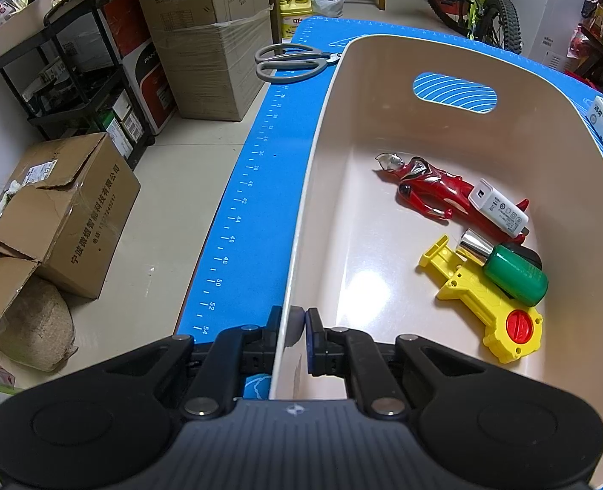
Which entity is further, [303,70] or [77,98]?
[77,98]

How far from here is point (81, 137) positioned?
70.5cm

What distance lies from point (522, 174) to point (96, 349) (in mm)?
914

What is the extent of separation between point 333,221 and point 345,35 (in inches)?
14.95

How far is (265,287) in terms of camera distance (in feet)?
0.798

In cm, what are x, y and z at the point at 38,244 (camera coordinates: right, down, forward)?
(-59.6, 0.2, 53.8)

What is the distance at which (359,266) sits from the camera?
24.4 centimetres

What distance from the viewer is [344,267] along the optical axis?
24.3cm

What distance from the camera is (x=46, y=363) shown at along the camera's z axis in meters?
0.576

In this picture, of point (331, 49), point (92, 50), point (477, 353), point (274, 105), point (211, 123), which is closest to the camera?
point (477, 353)

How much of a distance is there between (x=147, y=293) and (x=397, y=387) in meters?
0.789

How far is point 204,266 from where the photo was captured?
0.832 feet

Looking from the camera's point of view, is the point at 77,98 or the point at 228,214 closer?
the point at 228,214

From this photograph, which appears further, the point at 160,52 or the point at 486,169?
the point at 160,52

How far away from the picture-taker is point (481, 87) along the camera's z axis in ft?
1.193

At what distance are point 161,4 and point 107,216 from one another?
0.618m

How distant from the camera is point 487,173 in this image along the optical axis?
278 millimetres

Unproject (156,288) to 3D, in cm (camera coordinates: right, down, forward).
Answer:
(-36.3, 11.1, 73.8)

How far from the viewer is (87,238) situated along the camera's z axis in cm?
67.2

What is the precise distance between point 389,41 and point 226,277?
0.234m

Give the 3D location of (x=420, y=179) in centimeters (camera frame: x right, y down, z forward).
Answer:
(10.4, -5.7, 25.9)

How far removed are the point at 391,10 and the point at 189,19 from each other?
142.0cm

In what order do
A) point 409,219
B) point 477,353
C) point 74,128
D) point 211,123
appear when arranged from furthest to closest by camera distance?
1. point 211,123
2. point 74,128
3. point 409,219
4. point 477,353
